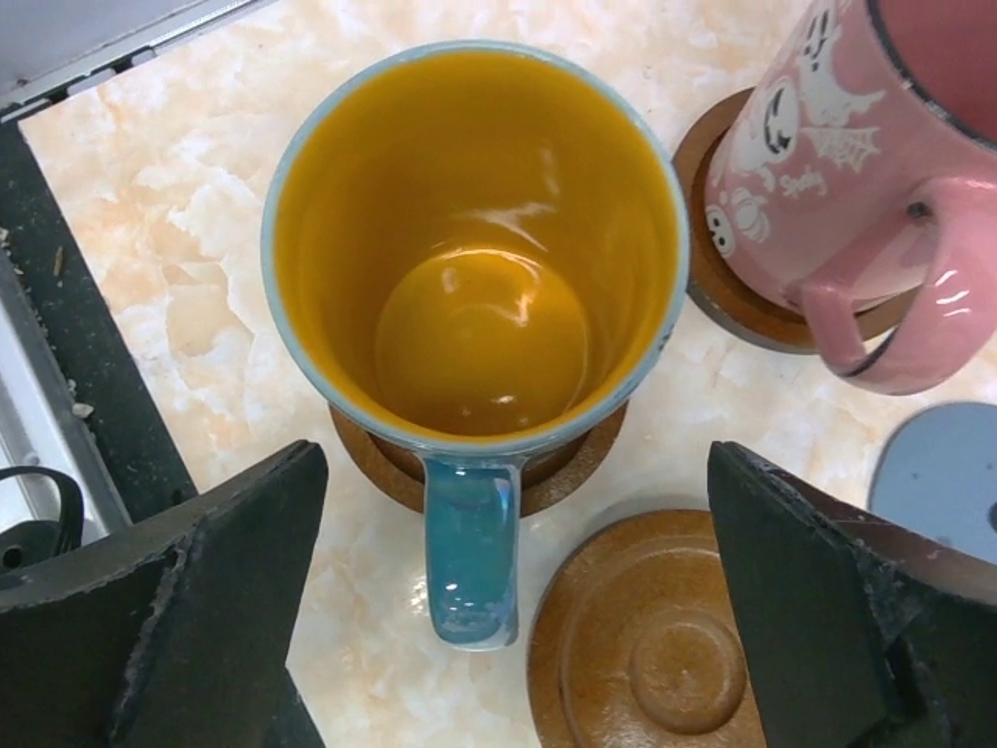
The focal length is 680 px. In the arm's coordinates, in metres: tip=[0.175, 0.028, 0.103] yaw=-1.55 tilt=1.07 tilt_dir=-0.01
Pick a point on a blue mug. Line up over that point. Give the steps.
Blue mug: pixel (475, 234)
Where the gripper would land: (512, 461)
Error right in the picture ≈ -0.009 m
Error up in the picture ≈ 0.067 m
Picture right, in the arm's axes = (cos(yaw), sin(yaw)) = (cos(-1.55), sin(-1.55)) = (0.021, -1.000)
Picture up, in the arm's axes = (-sin(yaw), cos(yaw)) = (1.000, 0.021)
Move = error right × picture right + error up × picture up = -0.009 × (0.021, -1.000) + 0.067 × (1.000, 0.021) = (0.067, 0.010) m
New position = tip + move = (0.175, 0.028) + (0.067, 0.010) = (0.242, 0.038) m
Distance to move = √(0.067² + 0.010²) = 0.068 m
Lined up before the move (within 0.02 m)? 0.068 ≥ 0.02, so no
